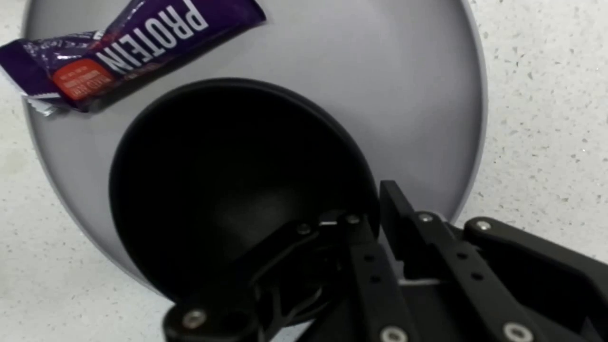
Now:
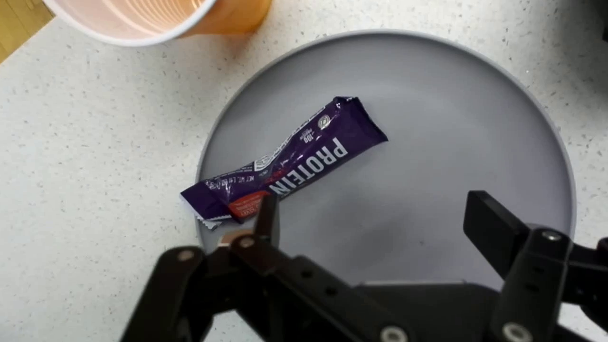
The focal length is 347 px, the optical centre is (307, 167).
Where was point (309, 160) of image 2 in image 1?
[150, 24]
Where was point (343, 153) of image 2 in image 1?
[201, 24]
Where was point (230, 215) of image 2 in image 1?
[58, 94]
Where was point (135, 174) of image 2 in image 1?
out of view
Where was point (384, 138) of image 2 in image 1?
[262, 15]
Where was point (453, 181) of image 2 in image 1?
[347, 89]
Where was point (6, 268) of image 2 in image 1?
out of view
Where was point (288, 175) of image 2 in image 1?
[121, 42]
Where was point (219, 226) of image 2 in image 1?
[58, 114]
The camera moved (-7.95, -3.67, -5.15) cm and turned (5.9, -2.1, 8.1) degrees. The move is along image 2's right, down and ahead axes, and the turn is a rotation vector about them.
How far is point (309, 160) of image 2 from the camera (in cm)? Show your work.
Same point in image 1: (150, 24)
Lens distortion: small
Without the rotation = (150, 24) rotated by (-5.9, 2.1, -8.1) degrees = (155, 87)
Disparity in x = 155 − 309 = -154 px
Pixels from centre = 155 − 307 = -152 px
Depth = (focal length × move right − pixels from centre × move ahead) ÷ disparity = (347 × (-7.95) − (-152) × (-5.15)) ÷ (-154) = (-2758.65 − 782.8) ÷ (-154) = -3541.45 ÷ (-154) = 23.0 cm
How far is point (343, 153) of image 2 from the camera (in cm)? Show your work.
Same point in image 1: (201, 24)
Lens distortion: small
Without the rotation = (201, 24) rotated by (-5.9, 2.1, -8.1) degrees = (202, 80)
Disparity in x = 202 − 343 = -141 px
Pixels from centre = 202 − 307 = -105 px
Depth = (focal length × move right − pixels from centre × move ahead) ÷ disparity = (347 × (-7.95) − (-105) × (-5.15)) ÷ (-141) = (-2758.65 − 540.75) ÷ (-141) = -3299.4 ÷ (-141) = 23.4 cm
